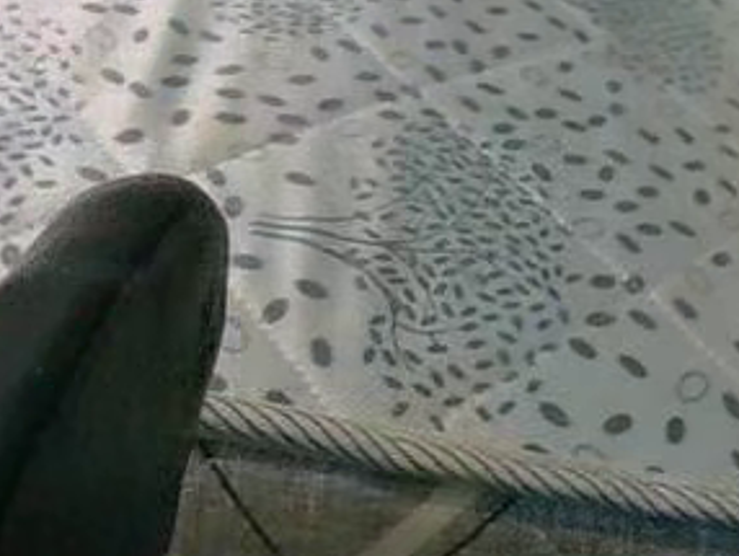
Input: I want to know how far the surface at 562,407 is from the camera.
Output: 10.7 in
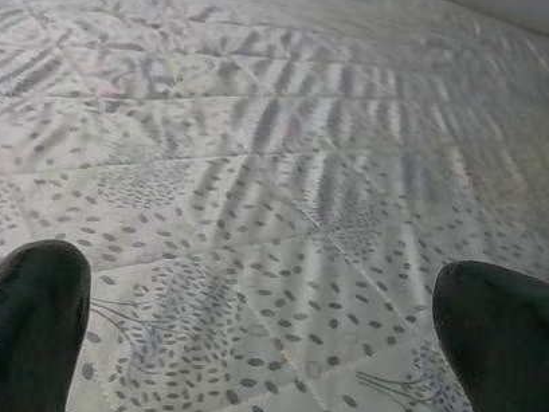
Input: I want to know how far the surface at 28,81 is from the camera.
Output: 17.2 in
